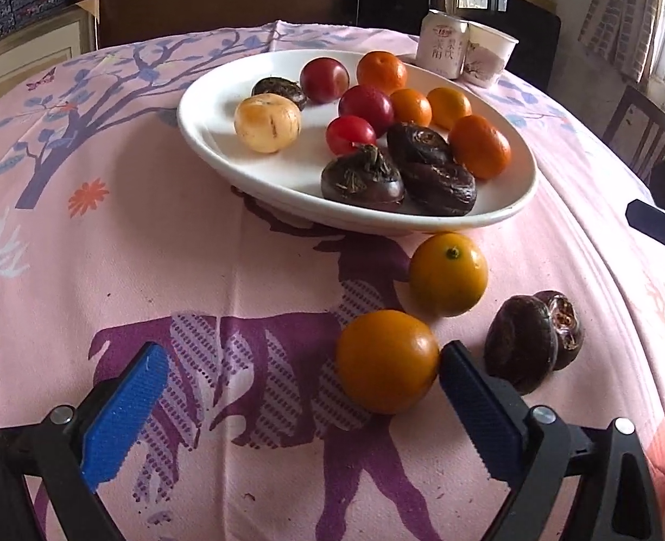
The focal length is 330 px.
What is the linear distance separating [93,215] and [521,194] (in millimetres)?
252

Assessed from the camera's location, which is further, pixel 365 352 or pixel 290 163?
pixel 290 163

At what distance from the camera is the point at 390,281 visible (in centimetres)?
16.0

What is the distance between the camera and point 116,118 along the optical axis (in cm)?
22.8

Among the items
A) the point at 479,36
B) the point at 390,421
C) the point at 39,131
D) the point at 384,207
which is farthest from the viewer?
the point at 479,36

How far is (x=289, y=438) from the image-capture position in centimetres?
11.1

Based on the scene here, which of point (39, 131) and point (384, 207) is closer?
point (384, 207)

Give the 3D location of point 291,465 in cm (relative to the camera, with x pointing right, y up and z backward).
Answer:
(-1.3, -7.0, -10.5)

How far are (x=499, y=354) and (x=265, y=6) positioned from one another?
3.750 ft

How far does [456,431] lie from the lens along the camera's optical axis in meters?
0.119

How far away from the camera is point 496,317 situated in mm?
132

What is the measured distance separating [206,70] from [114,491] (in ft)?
1.276

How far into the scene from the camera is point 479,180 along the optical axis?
209mm

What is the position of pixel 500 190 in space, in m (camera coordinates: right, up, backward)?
(0.111, 0.051, -0.196)

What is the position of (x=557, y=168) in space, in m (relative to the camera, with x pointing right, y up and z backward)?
(0.222, 0.094, -0.260)

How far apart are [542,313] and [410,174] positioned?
98 millimetres

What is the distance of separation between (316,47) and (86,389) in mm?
455

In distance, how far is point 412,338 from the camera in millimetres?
108

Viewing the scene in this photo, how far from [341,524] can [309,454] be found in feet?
0.099

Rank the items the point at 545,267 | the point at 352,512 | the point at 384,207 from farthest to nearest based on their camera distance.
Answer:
the point at 545,267
the point at 384,207
the point at 352,512

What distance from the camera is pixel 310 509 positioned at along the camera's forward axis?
95mm

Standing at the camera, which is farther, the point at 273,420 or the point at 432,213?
the point at 432,213

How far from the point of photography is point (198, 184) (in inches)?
7.25
